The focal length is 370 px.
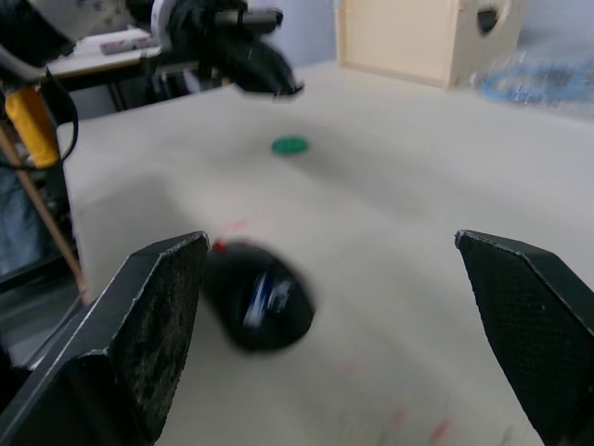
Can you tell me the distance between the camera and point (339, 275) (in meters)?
0.27

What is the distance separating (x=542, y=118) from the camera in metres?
0.47

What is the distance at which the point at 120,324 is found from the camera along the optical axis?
0.189 feet

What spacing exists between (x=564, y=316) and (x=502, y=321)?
2.0cm

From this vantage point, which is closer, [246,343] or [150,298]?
[150,298]

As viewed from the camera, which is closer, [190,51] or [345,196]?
[190,51]

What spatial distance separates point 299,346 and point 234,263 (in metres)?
0.07

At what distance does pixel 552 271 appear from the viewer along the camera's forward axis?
0.07 meters

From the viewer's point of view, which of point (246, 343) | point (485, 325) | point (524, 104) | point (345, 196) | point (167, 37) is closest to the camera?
point (485, 325)

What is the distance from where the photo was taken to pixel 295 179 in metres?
0.40

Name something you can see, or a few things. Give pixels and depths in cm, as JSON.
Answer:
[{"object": "green disc", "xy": [290, 145], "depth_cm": 46.4}, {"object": "battery", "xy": [266, 299], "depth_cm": 23.1}]

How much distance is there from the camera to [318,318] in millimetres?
239

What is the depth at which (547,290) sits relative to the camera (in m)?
0.07

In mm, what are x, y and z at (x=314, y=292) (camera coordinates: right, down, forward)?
(14, 53, 259)

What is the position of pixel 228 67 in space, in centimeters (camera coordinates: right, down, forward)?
(-4.4, -10.1, 24.2)

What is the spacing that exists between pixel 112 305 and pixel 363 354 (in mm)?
180

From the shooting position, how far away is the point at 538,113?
0.48 m
